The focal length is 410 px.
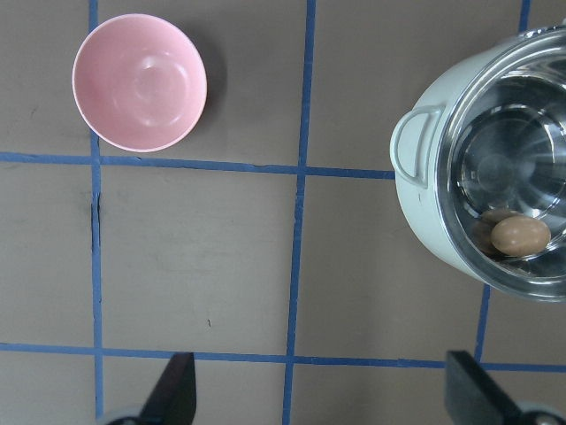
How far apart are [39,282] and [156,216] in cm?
16.7

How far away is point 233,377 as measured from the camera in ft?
1.707

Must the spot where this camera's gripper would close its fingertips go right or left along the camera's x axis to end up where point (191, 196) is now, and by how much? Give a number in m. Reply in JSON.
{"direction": "left", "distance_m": 0.125}

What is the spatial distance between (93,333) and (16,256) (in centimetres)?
13.1

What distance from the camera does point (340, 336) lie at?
515 mm

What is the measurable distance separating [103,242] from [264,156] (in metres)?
0.219

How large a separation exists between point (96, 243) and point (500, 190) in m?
0.471

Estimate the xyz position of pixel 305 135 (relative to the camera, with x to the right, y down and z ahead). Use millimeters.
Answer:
(22, -88, 477)

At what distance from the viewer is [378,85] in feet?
1.540

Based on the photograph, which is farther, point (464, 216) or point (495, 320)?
point (495, 320)

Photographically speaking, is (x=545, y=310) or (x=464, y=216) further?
(x=545, y=310)

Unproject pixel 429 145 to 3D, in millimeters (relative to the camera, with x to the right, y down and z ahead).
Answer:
(125, -58, 359)

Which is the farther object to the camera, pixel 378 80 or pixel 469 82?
pixel 378 80

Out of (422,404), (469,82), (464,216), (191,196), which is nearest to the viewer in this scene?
(469,82)

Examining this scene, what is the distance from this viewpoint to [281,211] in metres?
0.489

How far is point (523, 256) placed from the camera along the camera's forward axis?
1.404 ft

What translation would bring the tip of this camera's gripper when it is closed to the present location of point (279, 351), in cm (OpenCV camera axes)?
(-2.2, 11.7, 35.6)

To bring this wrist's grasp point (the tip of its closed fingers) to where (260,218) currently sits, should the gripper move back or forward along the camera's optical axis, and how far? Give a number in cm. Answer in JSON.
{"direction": "forward", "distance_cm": 33.0}

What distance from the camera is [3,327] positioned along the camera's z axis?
505 mm

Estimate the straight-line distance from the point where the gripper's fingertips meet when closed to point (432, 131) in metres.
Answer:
0.262

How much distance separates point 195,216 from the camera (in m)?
0.488

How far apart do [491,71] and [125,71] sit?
36.7cm

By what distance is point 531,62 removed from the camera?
0.368 metres

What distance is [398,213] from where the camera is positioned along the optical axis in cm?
49.3

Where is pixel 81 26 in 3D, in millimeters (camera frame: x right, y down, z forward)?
(-228, -207, 454)

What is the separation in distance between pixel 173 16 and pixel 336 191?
0.884 ft

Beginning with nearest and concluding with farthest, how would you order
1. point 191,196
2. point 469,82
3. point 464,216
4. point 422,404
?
point 469,82 < point 464,216 < point 191,196 < point 422,404
